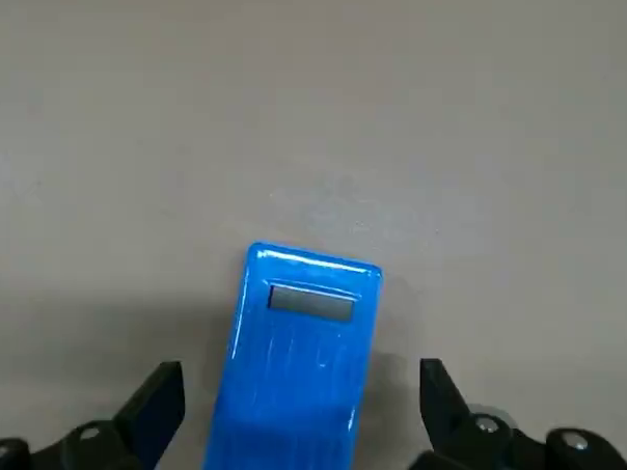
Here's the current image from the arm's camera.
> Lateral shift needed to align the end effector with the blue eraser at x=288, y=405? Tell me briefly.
It comes to 5 mm to the left.
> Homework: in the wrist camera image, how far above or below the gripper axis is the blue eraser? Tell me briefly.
7 mm down in the tool frame.
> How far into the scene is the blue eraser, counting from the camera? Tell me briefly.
Looks like 138 mm.
